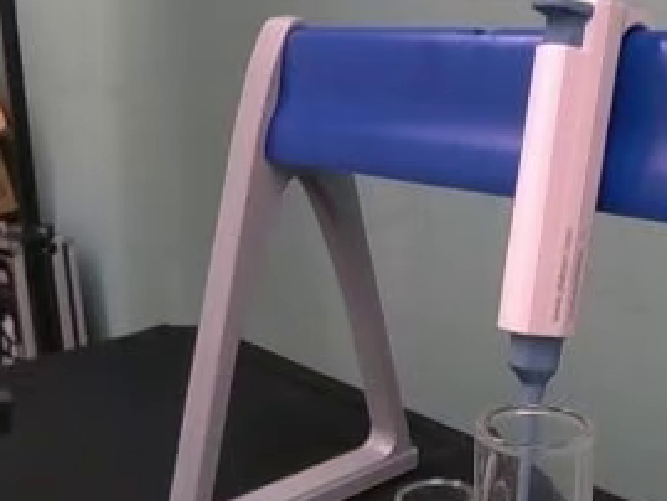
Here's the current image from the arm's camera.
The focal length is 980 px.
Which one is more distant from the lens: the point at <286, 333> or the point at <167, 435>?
The point at <286, 333>.

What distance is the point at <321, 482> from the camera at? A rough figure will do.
Around 57 cm.

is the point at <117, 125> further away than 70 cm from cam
Yes.

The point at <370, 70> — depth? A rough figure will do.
Around 45 cm.

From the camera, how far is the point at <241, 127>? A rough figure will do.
Around 50 cm.

